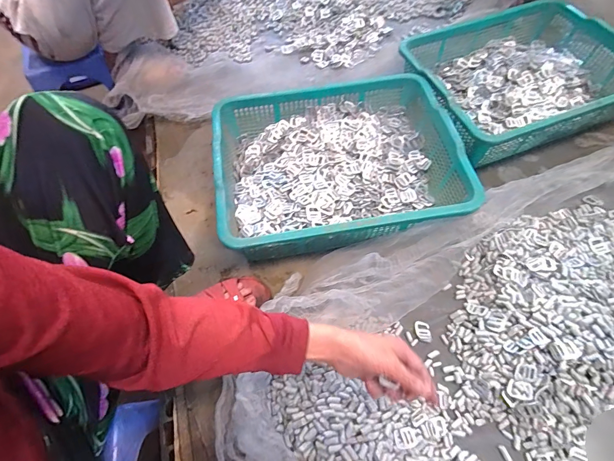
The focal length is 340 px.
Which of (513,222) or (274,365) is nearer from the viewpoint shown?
(274,365)

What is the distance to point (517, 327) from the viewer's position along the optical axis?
0.555 m

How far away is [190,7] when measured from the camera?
109.4 centimetres

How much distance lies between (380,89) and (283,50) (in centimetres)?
41.9

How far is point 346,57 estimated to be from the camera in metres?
1.017

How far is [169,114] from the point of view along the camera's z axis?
2.888 ft

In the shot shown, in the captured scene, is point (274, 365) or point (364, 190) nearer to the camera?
point (274, 365)

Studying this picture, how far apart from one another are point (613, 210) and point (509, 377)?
0.478 meters

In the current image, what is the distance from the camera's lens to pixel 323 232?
589mm

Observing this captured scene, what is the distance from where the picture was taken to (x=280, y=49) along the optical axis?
106.0 centimetres

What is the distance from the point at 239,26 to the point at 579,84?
100.6 cm

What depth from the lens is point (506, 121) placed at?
84.4 centimetres

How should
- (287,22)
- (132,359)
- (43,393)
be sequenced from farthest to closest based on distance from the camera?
(287,22) > (43,393) > (132,359)

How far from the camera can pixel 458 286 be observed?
653 mm

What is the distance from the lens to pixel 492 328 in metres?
0.572

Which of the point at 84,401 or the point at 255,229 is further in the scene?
the point at 255,229

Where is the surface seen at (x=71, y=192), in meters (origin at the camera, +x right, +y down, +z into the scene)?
(-0.218, -0.035, 0.316)

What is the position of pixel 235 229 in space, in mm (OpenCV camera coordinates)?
(-137, -1, 656)

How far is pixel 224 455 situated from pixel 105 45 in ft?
3.200

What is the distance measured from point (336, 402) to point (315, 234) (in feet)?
0.852

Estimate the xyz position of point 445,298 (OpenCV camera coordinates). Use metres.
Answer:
(0.260, 0.128, 0.643)

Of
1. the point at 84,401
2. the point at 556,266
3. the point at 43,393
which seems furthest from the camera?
the point at 556,266

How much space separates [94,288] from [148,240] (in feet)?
0.417
